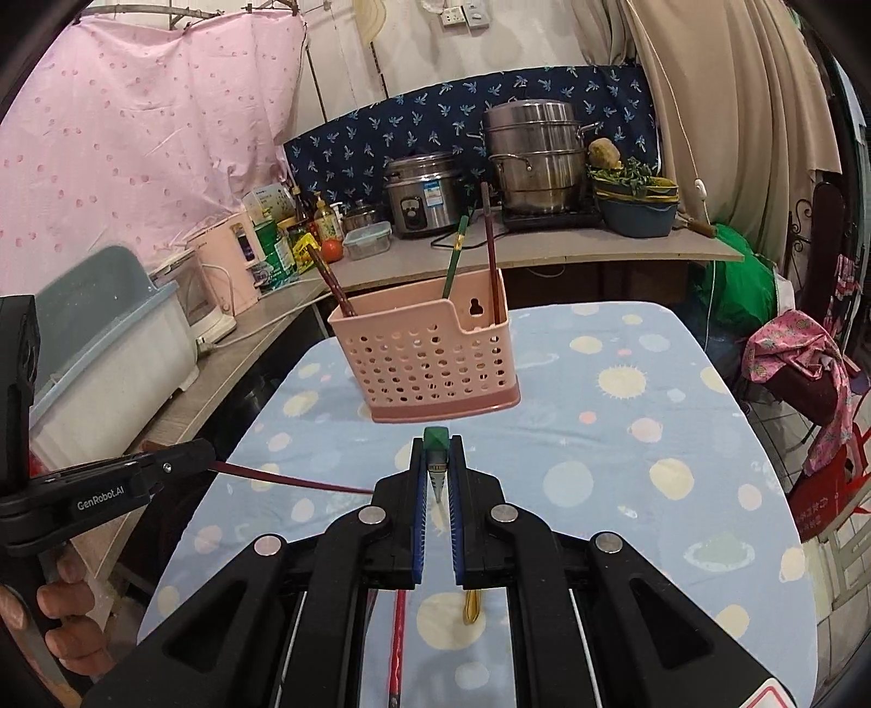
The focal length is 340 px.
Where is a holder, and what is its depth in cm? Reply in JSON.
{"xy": [425, 360], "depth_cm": 35.3}
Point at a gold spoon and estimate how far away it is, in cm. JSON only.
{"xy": [471, 608], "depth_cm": 20.9}
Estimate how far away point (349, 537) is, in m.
0.07
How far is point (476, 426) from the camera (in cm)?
37.3
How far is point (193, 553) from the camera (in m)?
0.28
